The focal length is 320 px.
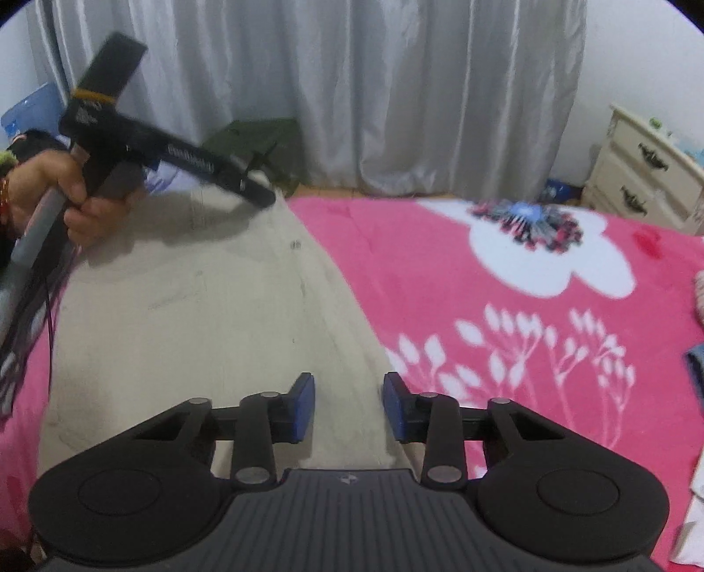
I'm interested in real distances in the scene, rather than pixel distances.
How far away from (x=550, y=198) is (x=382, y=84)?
2.687ft

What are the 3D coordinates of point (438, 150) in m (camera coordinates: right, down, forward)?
(0.310, -0.522, 1.030)

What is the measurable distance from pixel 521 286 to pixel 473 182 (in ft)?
3.23

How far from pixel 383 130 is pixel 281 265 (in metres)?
0.94

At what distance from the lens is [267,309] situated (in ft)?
0.57

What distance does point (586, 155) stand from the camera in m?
1.03

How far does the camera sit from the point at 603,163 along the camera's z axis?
875mm

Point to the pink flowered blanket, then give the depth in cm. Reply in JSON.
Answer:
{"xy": [506, 308], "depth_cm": 21.9}

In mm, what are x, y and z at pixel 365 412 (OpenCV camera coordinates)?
(7, 50, 141)

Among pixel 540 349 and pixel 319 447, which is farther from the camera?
pixel 540 349

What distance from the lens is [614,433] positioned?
0.15m

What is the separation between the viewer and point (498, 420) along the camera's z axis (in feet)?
0.26

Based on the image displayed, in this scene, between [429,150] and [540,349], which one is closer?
[540,349]

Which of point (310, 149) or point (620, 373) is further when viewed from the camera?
point (310, 149)

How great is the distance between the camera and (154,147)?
158 mm

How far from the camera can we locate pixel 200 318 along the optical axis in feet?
0.56

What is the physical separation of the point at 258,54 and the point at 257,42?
0.143ft

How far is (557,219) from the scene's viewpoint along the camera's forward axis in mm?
292
